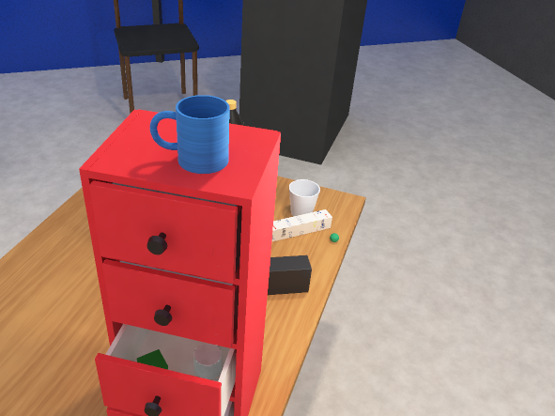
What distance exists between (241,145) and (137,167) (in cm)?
15.7

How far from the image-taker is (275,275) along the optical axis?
1.343 meters

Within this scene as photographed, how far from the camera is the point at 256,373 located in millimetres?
1123

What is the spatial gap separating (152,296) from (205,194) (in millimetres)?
215

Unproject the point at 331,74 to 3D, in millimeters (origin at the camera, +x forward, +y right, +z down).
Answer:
(2757, 261, -654)

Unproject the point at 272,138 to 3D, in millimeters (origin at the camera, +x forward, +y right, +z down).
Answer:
(833, -7, -104)

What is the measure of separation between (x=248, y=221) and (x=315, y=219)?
863 millimetres

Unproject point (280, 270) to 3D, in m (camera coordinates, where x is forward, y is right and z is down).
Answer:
(1.337, 0.007, 0.151)

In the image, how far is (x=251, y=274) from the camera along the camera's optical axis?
2.661ft

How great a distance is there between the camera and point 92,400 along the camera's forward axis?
43.42 inches

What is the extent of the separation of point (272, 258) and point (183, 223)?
65.2 cm

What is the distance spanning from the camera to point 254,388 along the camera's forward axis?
3.736 ft

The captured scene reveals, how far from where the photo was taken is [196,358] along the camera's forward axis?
3.175ft

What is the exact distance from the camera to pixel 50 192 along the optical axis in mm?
2688

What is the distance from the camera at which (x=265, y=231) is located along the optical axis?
2.872 ft

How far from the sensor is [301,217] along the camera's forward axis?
5.179 feet
